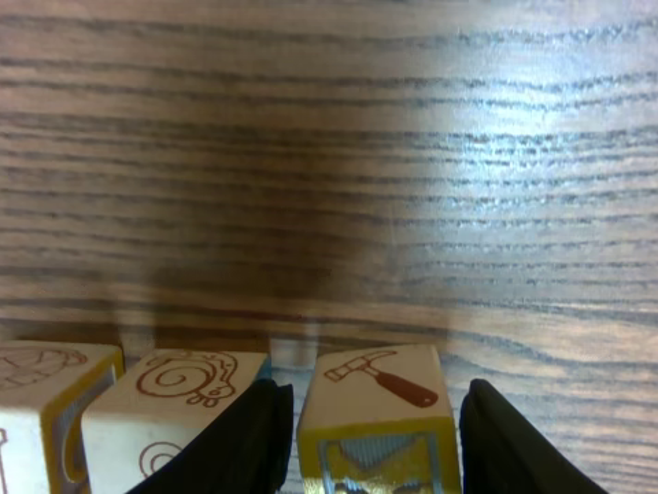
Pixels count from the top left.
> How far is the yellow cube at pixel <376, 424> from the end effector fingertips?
1.3 centimeters
